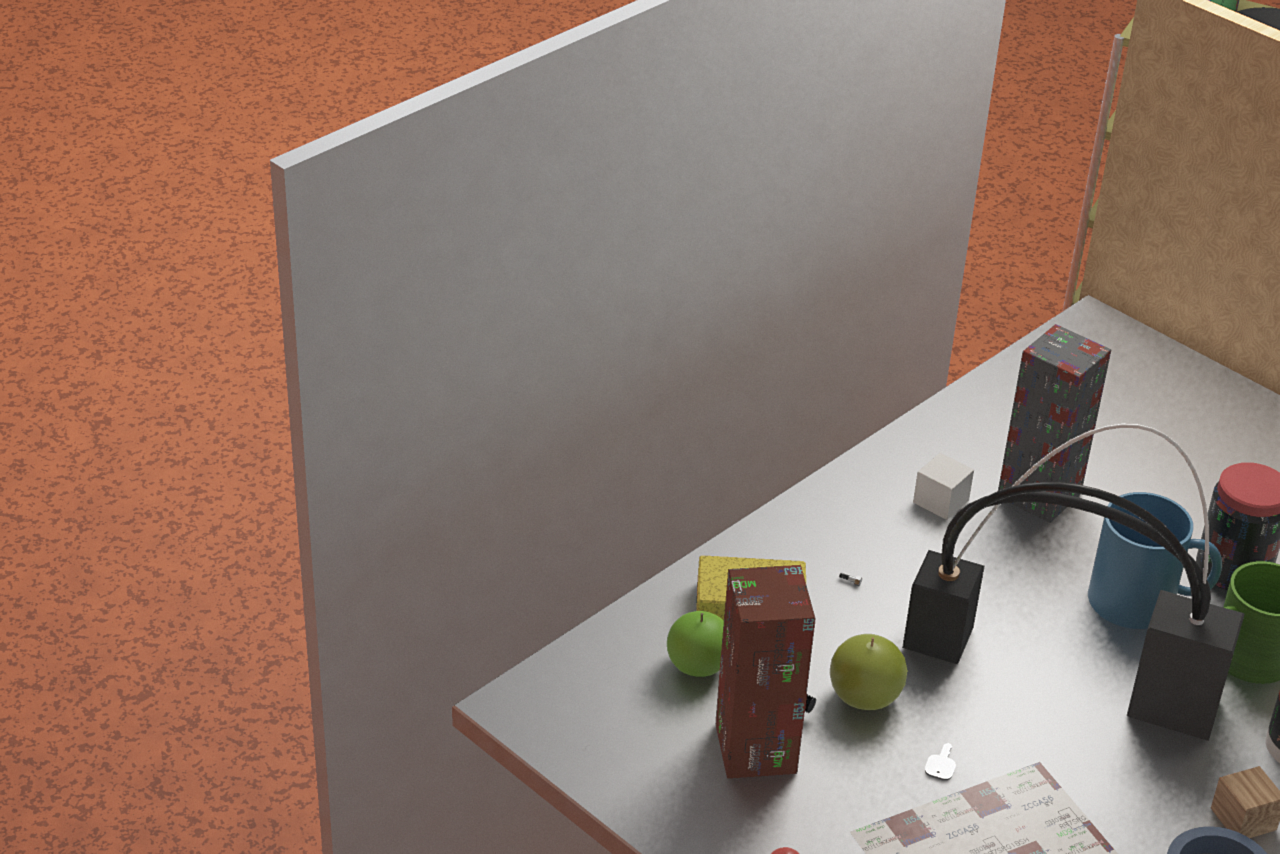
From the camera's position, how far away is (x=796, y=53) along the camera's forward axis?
7.855ft

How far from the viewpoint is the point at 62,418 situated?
3.64m

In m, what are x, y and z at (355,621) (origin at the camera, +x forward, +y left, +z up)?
(2.301, 0.294, -0.201)

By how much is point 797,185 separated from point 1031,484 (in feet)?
2.05

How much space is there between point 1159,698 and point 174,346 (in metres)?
2.15

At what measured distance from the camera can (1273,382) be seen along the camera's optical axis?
2.58m

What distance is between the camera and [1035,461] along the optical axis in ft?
7.74

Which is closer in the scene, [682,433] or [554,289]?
[554,289]

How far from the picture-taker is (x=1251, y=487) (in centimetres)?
226.0

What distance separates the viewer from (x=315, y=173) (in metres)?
1.95

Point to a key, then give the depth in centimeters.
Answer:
(941, 765), 209.8 centimeters

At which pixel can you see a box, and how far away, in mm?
[764, 670], 1996 mm

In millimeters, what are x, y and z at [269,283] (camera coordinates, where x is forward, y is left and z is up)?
(3959, 659, 255)

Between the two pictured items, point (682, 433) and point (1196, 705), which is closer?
point (1196, 705)

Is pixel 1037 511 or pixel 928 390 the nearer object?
pixel 1037 511

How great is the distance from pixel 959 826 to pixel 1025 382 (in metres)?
0.51

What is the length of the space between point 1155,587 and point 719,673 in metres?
0.47

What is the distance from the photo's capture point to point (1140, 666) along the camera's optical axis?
2119 millimetres

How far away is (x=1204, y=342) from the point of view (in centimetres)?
263.1
